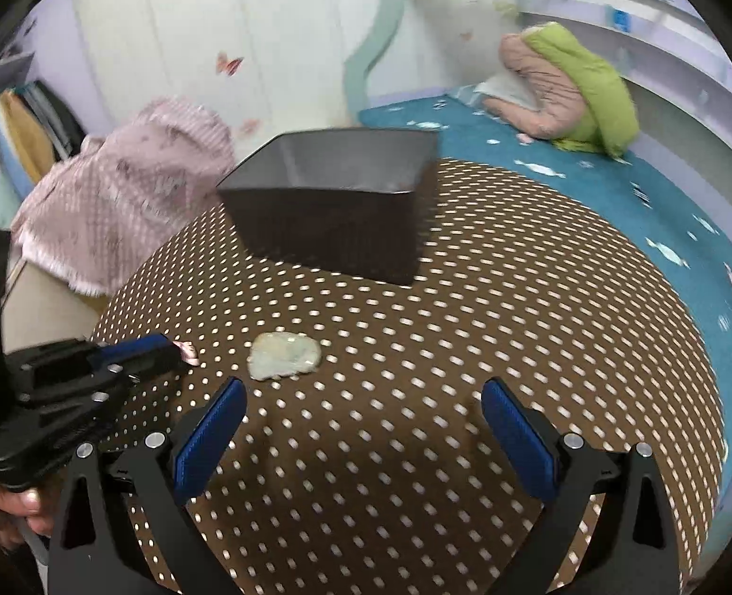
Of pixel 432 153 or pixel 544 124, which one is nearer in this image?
pixel 432 153

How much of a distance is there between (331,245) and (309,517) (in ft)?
0.509

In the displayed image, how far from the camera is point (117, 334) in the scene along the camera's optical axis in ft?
0.655

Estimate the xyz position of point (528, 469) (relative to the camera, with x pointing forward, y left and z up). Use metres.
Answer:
(0.065, -0.048, -0.051)

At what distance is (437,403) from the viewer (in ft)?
0.452

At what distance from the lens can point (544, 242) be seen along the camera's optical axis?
0.192 meters

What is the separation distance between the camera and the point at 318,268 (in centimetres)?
20.7

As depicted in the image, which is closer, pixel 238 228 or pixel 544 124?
pixel 238 228

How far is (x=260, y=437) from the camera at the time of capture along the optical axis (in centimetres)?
13.7

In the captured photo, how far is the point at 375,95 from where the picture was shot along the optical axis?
1.212 metres

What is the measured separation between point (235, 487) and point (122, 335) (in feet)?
0.612

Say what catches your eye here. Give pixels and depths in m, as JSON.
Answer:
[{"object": "dark open box", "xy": [335, 216], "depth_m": 0.160}, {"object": "pendant", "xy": [284, 355], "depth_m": 0.158}, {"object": "teal bed", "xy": [577, 178], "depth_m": 0.721}]

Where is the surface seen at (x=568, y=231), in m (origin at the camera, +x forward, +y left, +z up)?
(0.197, -0.169, 0.055)

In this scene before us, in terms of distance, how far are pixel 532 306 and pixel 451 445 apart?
9.9cm

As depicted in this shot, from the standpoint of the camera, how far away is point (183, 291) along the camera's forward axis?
0.718ft

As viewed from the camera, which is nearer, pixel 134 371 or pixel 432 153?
pixel 134 371

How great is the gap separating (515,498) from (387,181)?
170 millimetres

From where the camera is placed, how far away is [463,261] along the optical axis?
0.193 m
